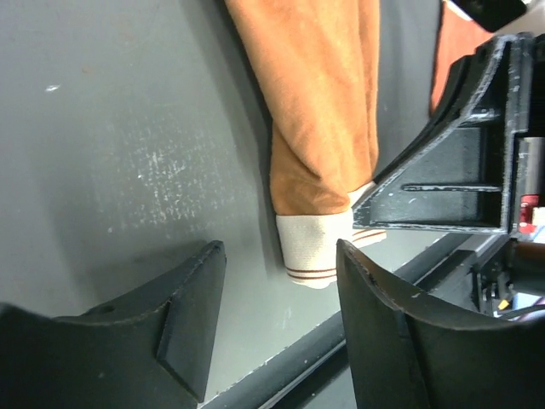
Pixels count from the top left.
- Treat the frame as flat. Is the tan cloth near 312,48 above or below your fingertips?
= above
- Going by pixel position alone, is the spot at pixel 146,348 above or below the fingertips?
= below
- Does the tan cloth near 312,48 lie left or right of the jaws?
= right
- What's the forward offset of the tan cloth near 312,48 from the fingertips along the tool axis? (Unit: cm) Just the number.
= 6.8
